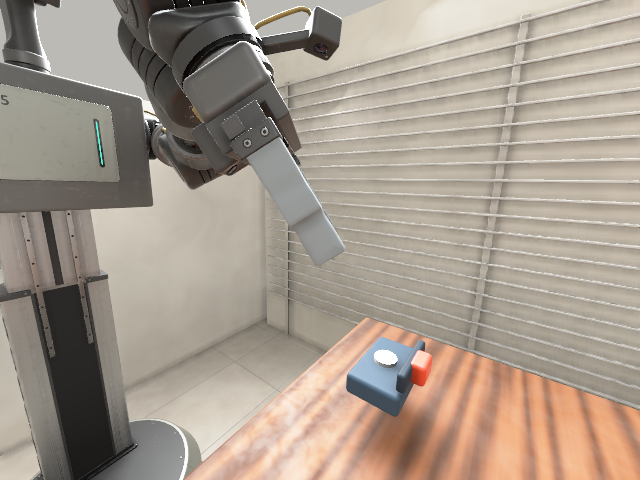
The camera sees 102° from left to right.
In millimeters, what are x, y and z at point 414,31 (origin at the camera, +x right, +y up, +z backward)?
(454, 1002, -1239)

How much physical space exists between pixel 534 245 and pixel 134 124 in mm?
1475

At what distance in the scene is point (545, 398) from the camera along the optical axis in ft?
1.858

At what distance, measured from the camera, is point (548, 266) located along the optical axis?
1.081m

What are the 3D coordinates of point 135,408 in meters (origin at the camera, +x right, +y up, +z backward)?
(-0.980, -0.895, -1.370)

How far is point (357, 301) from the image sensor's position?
162.5 centimetres

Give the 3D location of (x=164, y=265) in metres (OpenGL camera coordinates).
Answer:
(-0.940, -0.154, -1.558)

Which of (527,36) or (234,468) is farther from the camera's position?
(527,36)

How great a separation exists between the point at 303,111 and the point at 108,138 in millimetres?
1306

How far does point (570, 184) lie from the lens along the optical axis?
1005mm

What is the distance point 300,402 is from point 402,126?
4.303 feet

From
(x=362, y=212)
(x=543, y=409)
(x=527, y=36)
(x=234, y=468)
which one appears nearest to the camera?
(x=234, y=468)

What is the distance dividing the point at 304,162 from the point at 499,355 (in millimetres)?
1533

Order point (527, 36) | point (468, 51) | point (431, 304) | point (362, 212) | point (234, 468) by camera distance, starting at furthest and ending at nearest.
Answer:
point (362, 212) → point (431, 304) → point (468, 51) → point (527, 36) → point (234, 468)

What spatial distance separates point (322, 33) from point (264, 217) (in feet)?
6.596

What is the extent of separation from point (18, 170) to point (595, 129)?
5.475ft

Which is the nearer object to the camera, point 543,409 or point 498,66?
point 543,409

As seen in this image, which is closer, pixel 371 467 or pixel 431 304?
pixel 371 467

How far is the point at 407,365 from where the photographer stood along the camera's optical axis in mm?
447

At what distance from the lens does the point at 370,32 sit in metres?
1.360

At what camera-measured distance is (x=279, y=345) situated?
76.32 inches

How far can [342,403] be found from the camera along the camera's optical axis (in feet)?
1.769

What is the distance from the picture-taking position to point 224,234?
1.864 metres
